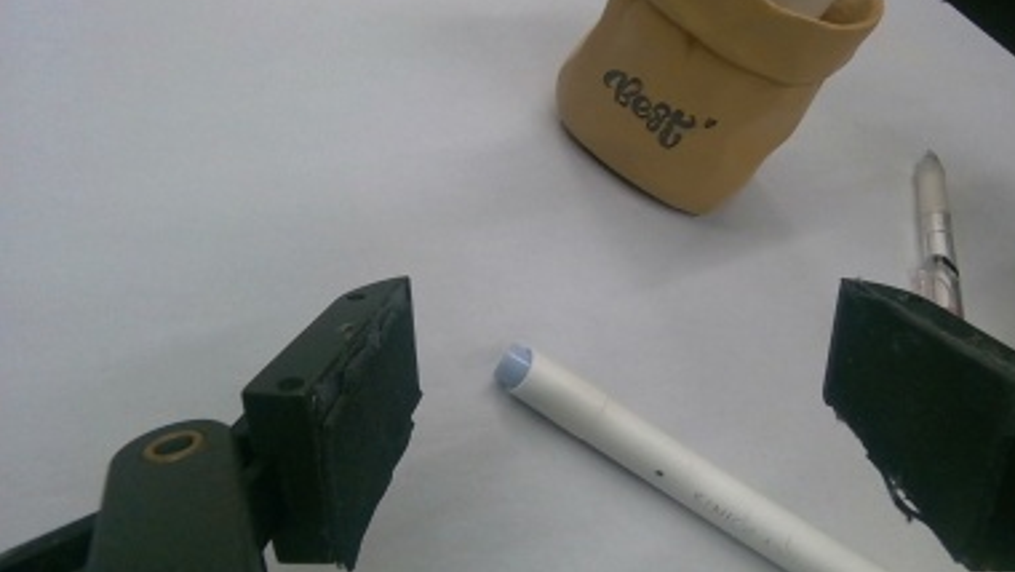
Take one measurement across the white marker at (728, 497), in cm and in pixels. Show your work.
Real size ≈ 1.2 cm
Opposite edges: (712, 525), (739, 482)
Size in pixels = √((739 − 712)² + (525 − 482)²) = 51 px
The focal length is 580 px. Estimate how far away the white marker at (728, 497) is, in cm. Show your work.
Distance = focal length × real size / size in pixels = 580 × 1.2 / 51 = 13.6 cm
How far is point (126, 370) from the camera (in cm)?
12.6
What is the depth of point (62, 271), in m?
0.14
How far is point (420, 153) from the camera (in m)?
0.19
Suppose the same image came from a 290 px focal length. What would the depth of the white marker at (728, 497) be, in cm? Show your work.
Distance = focal length × real size / size in pixels = 290 × 1.2 / 51 = 6.8 cm
